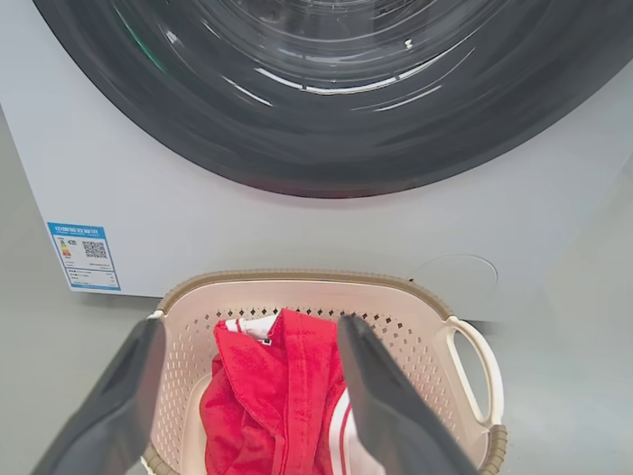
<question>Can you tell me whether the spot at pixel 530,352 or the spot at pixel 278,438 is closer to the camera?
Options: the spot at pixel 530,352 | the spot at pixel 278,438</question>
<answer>the spot at pixel 278,438</answer>
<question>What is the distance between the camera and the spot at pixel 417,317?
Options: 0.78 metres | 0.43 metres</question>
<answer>0.43 metres</answer>
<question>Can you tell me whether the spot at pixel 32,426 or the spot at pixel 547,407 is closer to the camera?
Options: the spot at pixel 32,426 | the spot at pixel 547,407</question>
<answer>the spot at pixel 32,426</answer>
